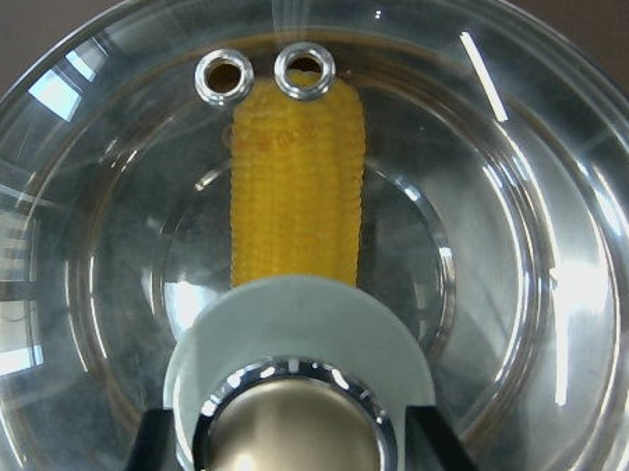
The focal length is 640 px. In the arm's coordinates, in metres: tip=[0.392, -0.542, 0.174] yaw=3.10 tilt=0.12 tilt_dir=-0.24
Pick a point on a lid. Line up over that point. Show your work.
Lid: at (520, 222)
Spot straight below the gripper: (289, 439)
Gap right in the picture ~ 0.086 m
Gap up in the picture ~ 0.043 m
Picture right, in the arm's axes = (cos(yaw), sin(yaw)) = (cos(3.10), sin(3.10)) = (-0.999, 0.042)
Picture up, in the arm's axes = (-sin(yaw), cos(yaw)) = (-0.042, -0.999)
Move = gap right * picture right + gap up * picture up = 0.086 * (-0.999, 0.042) + 0.043 * (-0.042, -0.999) = (-0.088, -0.039) m
Goal = tip + move = (0.392, -0.542) + (-0.088, -0.039) = (0.304, -0.581) m
Length of the move = sqrt((-0.088)**2 + (-0.039)**2) = 0.096 m
Lined up to begin with (within 0.02 m)? 0.096 >= 0.02, so no
